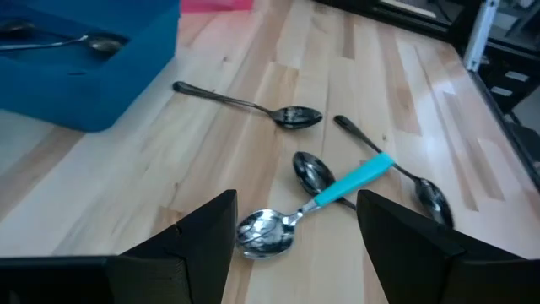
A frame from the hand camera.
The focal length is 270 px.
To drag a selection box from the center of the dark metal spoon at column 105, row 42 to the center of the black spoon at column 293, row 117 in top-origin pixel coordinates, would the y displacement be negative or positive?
positive

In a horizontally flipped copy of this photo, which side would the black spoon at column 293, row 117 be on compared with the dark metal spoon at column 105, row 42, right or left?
left

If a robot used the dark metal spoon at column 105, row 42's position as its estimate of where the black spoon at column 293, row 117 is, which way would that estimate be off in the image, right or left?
left

